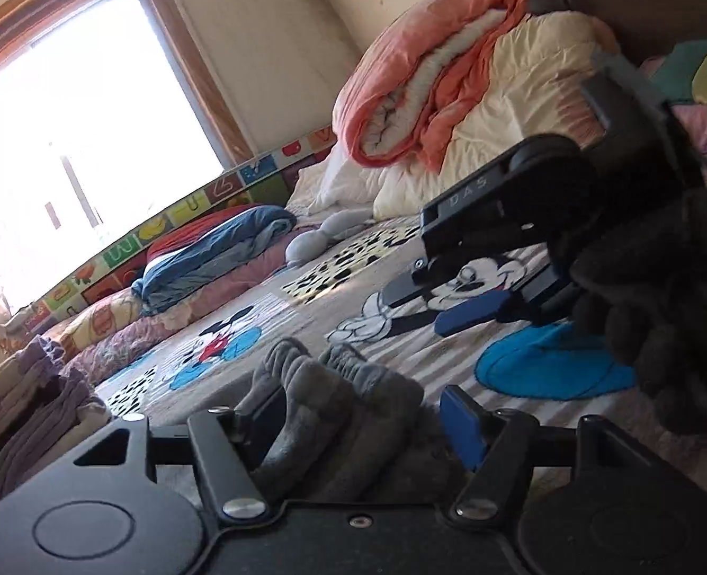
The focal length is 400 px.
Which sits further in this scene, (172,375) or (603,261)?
(172,375)

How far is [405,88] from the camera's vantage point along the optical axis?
772 millimetres

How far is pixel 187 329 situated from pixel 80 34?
1.724m

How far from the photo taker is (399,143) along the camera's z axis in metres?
0.810

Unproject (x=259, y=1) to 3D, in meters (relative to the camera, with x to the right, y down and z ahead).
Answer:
(-0.473, -1.428, 1.547)

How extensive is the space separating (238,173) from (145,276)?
0.635 meters

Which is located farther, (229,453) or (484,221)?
(484,221)

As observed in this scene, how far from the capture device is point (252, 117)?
162.1 centimetres

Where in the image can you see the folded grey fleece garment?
[339,410]

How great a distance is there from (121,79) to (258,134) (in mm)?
786

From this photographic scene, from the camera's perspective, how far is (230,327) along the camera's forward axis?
770 millimetres

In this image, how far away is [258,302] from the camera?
84.9cm

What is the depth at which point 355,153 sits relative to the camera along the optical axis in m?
0.812

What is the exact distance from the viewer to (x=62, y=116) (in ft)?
4.506

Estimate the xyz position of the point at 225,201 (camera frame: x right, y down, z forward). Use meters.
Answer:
(-0.543, -0.366, 1.587)

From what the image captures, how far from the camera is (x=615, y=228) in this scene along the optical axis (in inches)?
5.23

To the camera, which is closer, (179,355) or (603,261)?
(603,261)

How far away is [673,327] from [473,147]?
634 mm
